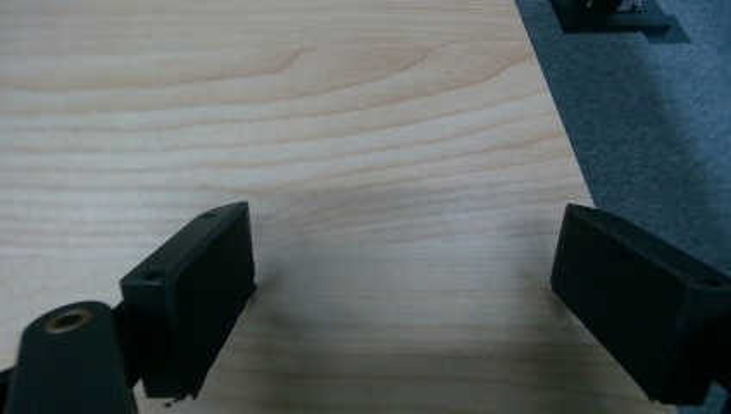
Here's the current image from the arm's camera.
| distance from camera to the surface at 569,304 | 9.0 cm |
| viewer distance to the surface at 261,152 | 12.7 cm |
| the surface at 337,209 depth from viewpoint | 11.6 cm |
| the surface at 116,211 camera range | 11.6 cm |
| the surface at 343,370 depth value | 9.4 cm |
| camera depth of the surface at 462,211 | 11.6 cm |
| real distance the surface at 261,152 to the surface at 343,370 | 7.4 cm |
